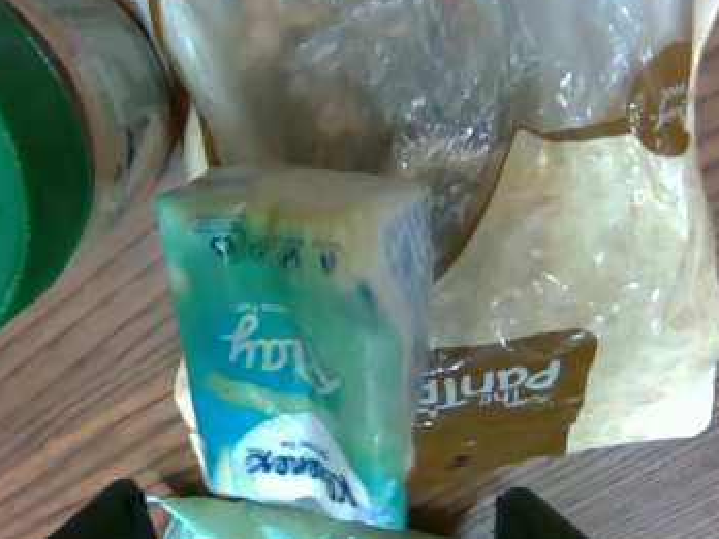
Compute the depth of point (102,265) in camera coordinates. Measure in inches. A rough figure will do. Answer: Around 7 inches.
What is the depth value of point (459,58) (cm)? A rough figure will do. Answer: Around 14 centimeters.
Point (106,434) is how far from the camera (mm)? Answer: Around 206 millimeters.
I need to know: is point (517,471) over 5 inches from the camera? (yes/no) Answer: Yes.
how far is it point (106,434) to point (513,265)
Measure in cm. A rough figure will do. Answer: Around 14 centimeters.
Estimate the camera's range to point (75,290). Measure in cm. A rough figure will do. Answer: Around 19 centimeters.
